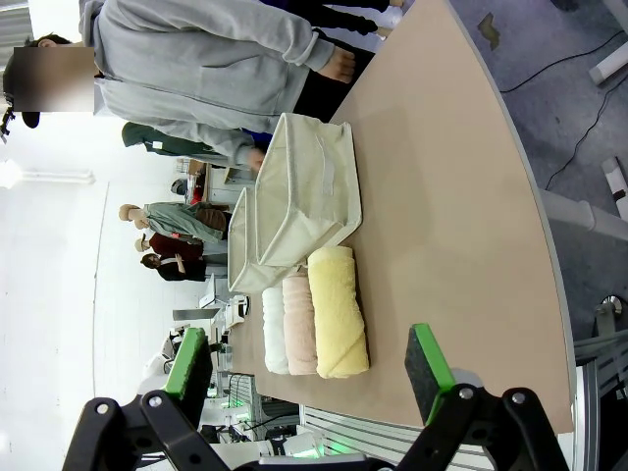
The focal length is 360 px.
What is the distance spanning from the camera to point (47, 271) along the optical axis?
4.095m

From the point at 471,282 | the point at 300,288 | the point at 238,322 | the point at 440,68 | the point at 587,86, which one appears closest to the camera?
the point at 471,282

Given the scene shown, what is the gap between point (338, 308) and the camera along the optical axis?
547mm

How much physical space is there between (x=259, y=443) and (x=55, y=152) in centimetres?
516.7

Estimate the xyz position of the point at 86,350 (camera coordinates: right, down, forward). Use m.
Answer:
(-3.070, 1.460, 3.933)

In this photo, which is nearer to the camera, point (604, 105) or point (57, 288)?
point (604, 105)

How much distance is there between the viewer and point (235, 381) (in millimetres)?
2744

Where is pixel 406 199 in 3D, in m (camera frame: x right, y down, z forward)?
(0.129, -0.060, 0.484)

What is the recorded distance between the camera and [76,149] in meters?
4.204

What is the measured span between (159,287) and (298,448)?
170.01 inches

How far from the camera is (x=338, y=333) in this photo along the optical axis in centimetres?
53.6

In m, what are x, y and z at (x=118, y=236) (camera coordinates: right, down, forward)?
(-2.984, -0.083, 4.825)

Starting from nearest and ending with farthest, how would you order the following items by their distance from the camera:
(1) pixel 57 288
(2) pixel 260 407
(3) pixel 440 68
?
(3) pixel 440 68 < (2) pixel 260 407 < (1) pixel 57 288

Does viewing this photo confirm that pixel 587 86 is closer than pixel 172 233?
Yes

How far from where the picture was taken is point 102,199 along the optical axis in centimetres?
491.4

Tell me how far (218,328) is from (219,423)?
3.610 feet

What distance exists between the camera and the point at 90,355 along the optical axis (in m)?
3.933

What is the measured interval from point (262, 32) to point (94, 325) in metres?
4.832

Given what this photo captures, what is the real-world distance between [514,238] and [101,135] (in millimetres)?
5163

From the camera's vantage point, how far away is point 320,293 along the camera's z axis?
575mm

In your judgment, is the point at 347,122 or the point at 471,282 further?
the point at 347,122

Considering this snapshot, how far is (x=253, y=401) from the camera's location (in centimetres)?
206.0

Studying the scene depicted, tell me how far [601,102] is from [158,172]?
5.641 m
